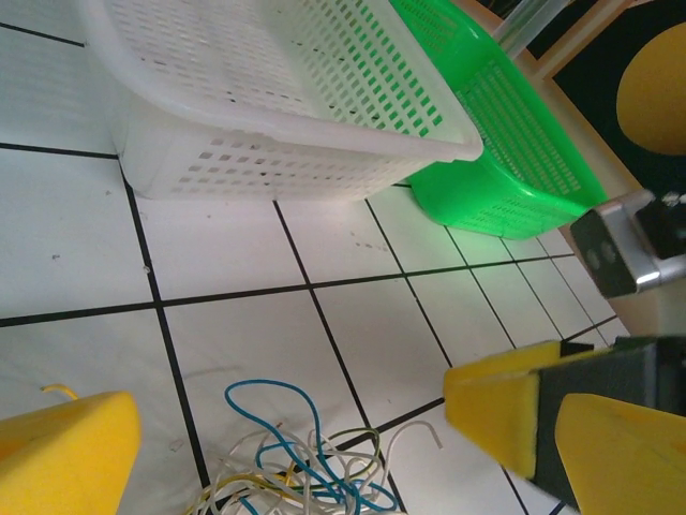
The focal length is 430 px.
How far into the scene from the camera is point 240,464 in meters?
0.199

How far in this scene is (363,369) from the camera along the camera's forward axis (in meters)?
0.273

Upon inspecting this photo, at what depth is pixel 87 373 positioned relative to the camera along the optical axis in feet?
0.602

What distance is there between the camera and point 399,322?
1.039 feet

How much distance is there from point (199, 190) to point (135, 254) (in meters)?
0.052

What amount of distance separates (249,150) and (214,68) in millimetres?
181

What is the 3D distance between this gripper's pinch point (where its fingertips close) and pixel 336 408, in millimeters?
161

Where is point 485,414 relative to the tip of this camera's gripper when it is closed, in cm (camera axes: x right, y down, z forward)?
(4.9, 2.0, 5.5)

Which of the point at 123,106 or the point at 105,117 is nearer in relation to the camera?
the point at 123,106

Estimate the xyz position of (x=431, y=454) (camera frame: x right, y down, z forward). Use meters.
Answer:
(0.057, 0.123, 0.267)

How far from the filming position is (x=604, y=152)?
25.48 inches

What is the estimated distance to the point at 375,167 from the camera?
0.951 feet

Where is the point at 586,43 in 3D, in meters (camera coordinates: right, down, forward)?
(0.386, -0.339, 0.658)

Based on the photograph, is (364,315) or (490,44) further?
(490,44)

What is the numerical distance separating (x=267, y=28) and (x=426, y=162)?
253 mm

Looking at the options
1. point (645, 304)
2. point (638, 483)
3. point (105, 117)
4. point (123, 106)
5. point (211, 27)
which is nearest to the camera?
point (638, 483)

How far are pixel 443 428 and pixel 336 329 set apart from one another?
3.90 inches

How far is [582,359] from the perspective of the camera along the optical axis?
0.441ft

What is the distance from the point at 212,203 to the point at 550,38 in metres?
0.686

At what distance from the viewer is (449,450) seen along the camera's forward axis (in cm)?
27.7

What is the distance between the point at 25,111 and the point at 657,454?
0.304 meters

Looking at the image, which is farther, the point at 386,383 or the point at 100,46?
the point at 386,383

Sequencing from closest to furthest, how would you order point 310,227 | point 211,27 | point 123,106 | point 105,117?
point 123,106 → point 105,117 → point 310,227 → point 211,27

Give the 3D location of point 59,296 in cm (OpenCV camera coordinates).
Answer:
(-13.0, 1.7, 19.4)

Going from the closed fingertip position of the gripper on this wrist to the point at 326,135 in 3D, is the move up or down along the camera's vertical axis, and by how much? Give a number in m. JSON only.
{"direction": "up", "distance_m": 0.092}

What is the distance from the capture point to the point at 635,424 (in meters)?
0.075

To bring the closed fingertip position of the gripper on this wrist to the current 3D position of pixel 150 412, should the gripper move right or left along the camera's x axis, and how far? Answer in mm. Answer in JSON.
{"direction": "left", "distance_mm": 87}
